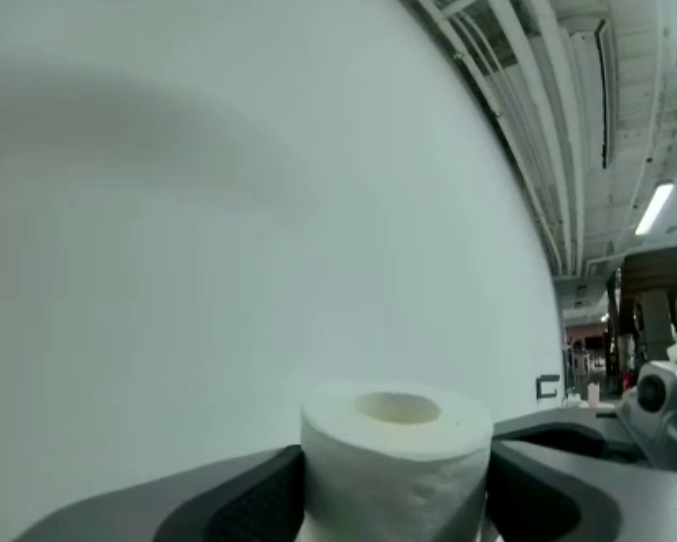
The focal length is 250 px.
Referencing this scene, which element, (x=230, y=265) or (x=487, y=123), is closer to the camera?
(x=230, y=265)

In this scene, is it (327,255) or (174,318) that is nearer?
(174,318)

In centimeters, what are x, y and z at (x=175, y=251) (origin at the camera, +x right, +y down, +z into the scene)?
(-9.4, -1.4, 13.9)

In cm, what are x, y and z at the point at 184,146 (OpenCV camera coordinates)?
(-10.4, -8.5, 15.7)

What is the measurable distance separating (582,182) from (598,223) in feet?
6.369

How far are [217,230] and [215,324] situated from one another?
59 millimetres

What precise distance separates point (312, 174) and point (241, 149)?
0.067 meters

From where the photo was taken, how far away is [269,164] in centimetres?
20.2

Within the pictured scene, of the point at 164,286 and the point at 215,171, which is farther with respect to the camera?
the point at 215,171

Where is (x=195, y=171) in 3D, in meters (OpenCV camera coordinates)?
(-0.094, -0.068, 0.159)

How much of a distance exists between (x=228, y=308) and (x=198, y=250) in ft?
0.128

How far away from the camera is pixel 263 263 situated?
176mm

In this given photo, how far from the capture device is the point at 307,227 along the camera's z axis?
0.212 m

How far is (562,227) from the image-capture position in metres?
2.346

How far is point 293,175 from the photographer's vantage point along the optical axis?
21.5 centimetres

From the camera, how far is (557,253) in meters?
2.896

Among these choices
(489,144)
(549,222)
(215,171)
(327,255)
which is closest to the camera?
(215,171)

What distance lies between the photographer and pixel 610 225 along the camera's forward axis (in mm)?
2476

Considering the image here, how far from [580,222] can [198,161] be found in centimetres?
346.9

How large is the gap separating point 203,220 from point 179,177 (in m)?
0.033

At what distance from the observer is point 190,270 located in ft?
0.466

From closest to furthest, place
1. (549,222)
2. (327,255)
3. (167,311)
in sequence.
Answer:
(167,311)
(327,255)
(549,222)

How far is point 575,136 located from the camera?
120.9 cm
